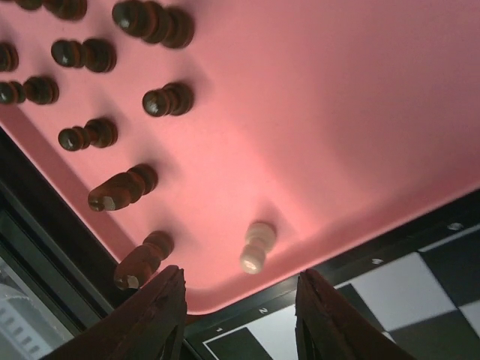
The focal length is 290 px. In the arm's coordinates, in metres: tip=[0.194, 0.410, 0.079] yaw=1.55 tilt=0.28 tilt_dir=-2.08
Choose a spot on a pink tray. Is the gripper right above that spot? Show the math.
Pink tray: pixel (331, 129)
Going straight down, the gripper lands at: (272, 212)
Error right in the picture ≈ 0.024 m
Error up in the picture ≈ 0.044 m
Picture right, in the arm's axes = (cos(yaw), sin(yaw)) = (cos(1.55), sin(1.55)) = (0.021, 1.000)
Picture up, in the arm's axes = (-sin(yaw), cos(yaw)) = (-1.000, 0.021)
Move = error right · picture right + error up · picture up = 0.024 · (0.021, 1.000) + 0.044 · (-1.000, 0.021) = (-0.043, 0.025) m
Target = tip + move = (0.194, 0.410) + (-0.043, 0.025) = (0.151, 0.435) m
Distance to move = √((-0.043)² + 0.025²) = 0.050 m
Lined up (within 0.02 m)? 0.050 ≥ 0.02, so no
